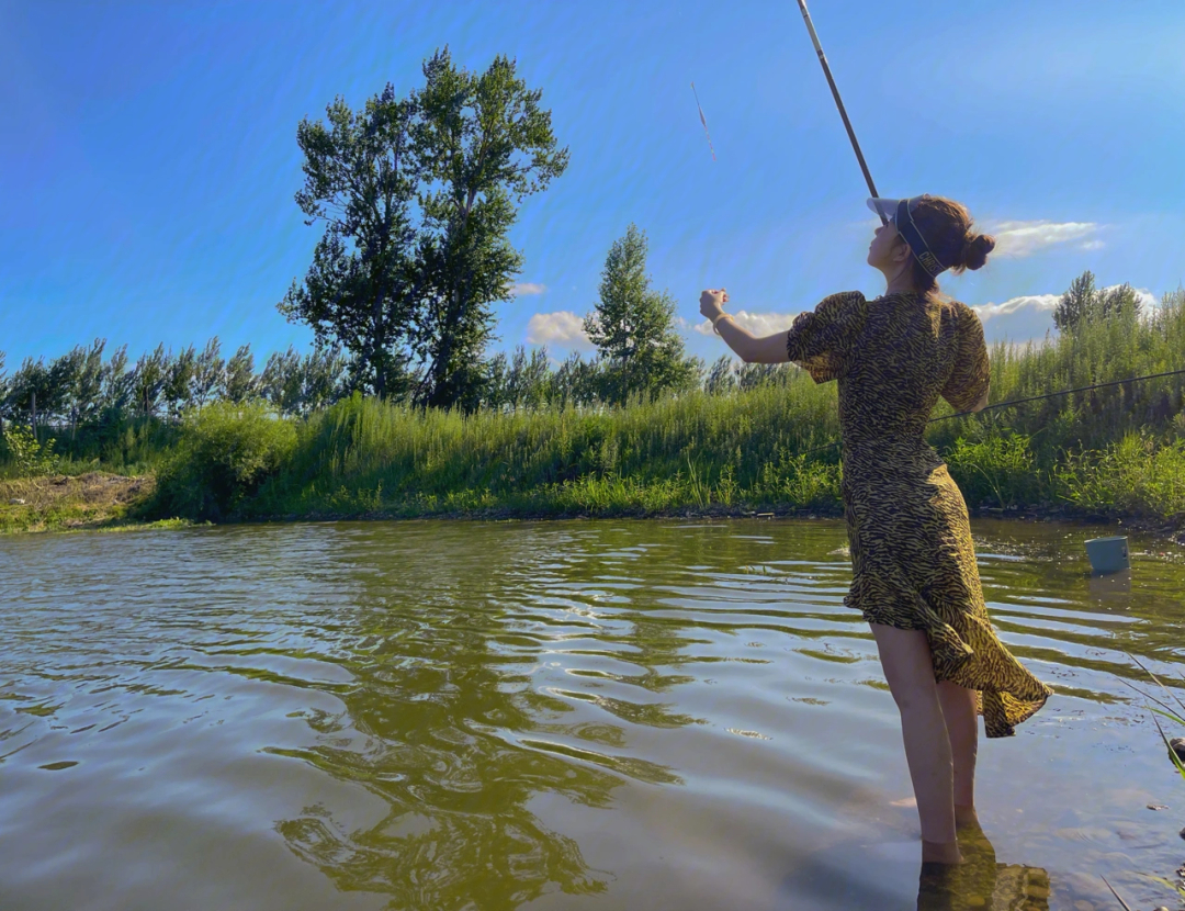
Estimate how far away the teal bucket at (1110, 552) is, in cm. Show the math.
Opposite edges: (1088, 556), (1128, 550)
Physical size ≈ 27.3 cm
Apparent size = √((1128 − 1088)² + (556 − 550)²) = 40 px
Focal length ≈ 810 px
Depth = focal length × physical size / apparent size = 810 × 27.3 / 40 = 552.8 cm
